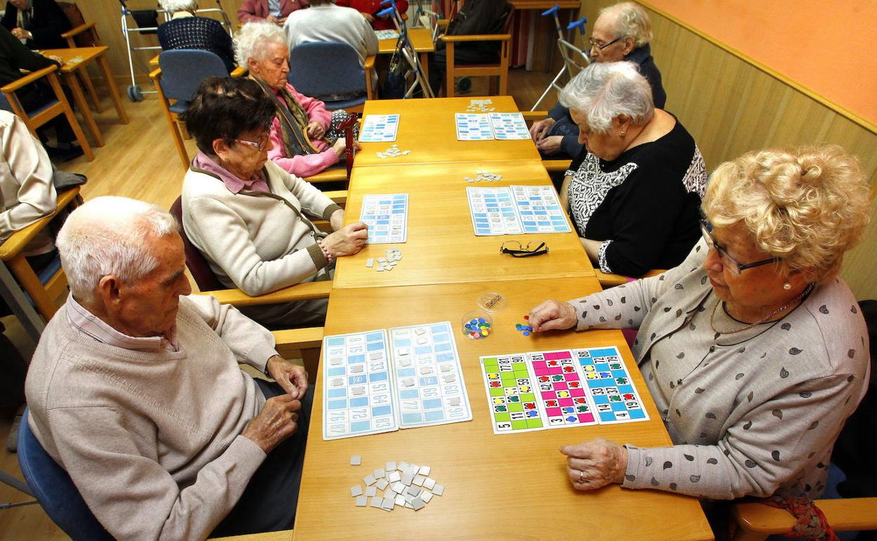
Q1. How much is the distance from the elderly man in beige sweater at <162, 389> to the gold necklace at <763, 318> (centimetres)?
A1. The elderly man in beige sweater at <162, 389> and the gold necklace at <763, 318> are 105.8 cm apart.

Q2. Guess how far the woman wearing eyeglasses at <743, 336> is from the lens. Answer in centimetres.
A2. The range from the camera to the woman wearing eyeglasses at <743, 336> is 98.4 cm.

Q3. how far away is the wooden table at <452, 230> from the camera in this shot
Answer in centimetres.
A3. The scene depth at the wooden table at <452, 230> is 151.5 cm.

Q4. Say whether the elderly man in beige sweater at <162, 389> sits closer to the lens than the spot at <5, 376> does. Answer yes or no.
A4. yes

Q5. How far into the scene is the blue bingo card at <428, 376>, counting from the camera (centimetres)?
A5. The blue bingo card at <428, 376> has a depth from the camera of 109.6 cm.

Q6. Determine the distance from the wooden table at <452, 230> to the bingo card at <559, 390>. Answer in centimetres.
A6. Between the wooden table at <452, 230> and the bingo card at <559, 390>, the distance is 59.4 cm.

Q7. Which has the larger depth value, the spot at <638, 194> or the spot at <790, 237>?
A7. Of the two, the spot at <638, 194> and the spot at <790, 237>, the farther is the spot at <638, 194>.

